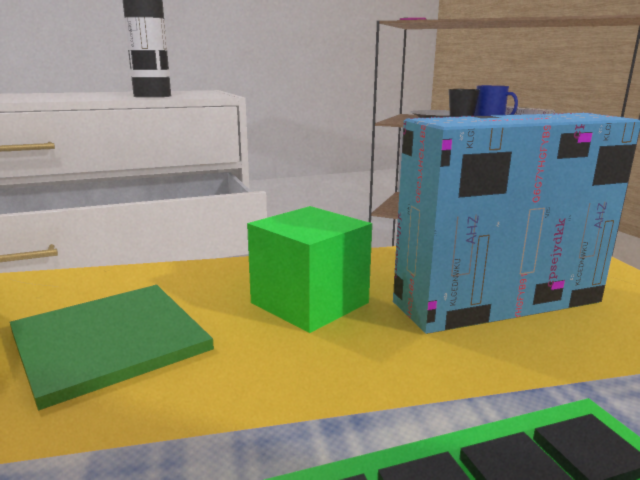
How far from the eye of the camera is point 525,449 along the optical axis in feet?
0.344

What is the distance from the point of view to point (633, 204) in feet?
7.352

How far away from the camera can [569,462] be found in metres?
0.102

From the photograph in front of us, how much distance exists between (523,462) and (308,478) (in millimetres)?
44

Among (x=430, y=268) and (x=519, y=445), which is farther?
(x=430, y=268)

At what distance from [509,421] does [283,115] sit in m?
3.208

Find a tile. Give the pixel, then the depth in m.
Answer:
(104, 343), 0.167 m

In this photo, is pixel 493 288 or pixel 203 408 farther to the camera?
pixel 493 288

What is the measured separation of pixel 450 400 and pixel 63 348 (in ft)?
0.406

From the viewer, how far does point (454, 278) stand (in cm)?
17.7

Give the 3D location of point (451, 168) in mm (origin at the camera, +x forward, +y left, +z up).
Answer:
(162, -43, 23)

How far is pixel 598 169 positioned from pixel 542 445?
4.50 inches

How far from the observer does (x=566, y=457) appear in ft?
0.337

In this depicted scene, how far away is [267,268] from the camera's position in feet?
0.626

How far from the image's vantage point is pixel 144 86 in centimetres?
101.2

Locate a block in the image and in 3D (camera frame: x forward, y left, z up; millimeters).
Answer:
(309,265), at (173, 4, -9)

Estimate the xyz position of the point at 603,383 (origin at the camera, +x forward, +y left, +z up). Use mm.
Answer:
(155, -87, -44)

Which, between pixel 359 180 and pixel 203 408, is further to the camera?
pixel 359 180

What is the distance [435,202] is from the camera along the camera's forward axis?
0.543ft
